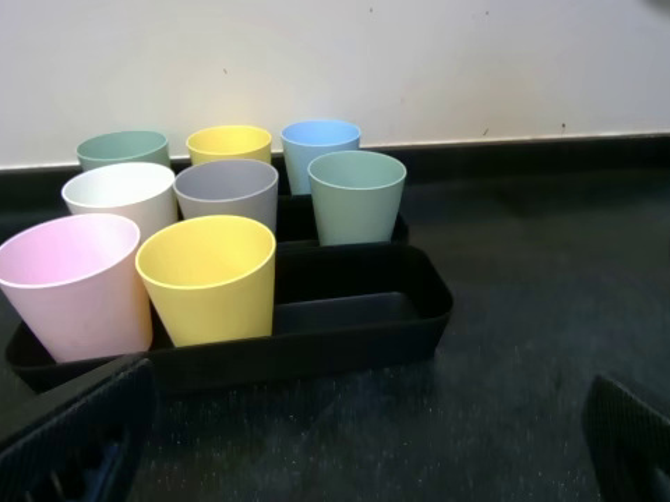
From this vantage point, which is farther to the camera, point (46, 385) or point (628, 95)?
point (628, 95)

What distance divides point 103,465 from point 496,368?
0.841ft

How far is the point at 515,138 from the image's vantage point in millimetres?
532

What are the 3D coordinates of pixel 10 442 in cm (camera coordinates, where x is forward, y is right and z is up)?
(7.2, -5.1, -3.0)

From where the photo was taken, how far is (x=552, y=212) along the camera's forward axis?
47.9 cm

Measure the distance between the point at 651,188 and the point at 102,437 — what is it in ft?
2.056

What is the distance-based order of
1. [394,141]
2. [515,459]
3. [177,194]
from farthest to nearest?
[394,141]
[177,194]
[515,459]

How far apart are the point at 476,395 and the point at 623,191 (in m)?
0.393

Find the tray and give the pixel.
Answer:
(377, 320)

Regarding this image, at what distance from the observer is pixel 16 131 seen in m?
0.460

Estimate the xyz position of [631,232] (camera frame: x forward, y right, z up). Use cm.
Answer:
(44.5, 29.9, 1.9)

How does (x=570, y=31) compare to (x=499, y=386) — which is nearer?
(x=499, y=386)

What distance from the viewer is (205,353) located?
0.261 metres

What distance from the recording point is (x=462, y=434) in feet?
0.833

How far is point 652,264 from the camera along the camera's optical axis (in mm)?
395

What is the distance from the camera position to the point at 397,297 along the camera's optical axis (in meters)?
0.351

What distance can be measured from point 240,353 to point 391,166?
197mm

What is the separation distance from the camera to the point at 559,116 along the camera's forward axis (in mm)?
521
